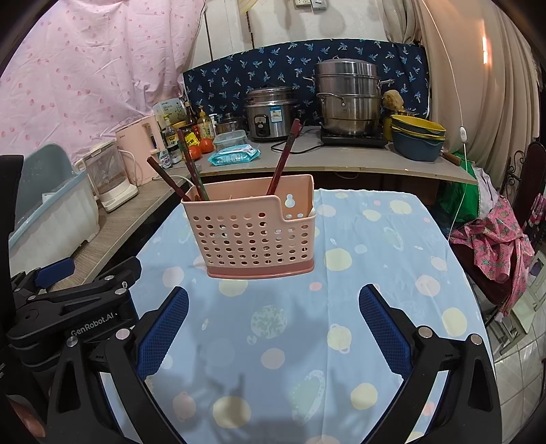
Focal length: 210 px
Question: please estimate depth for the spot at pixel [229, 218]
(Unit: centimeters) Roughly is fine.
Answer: 28 centimeters

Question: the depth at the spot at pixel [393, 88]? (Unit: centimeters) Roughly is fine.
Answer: 79 centimeters

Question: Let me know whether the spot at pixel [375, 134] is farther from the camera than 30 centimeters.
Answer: Yes

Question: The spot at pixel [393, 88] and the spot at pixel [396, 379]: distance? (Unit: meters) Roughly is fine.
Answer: 1.20 meters

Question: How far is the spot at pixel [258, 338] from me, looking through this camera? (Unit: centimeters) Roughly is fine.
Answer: 26 centimeters

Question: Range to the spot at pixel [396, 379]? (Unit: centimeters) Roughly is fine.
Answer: 18 centimeters

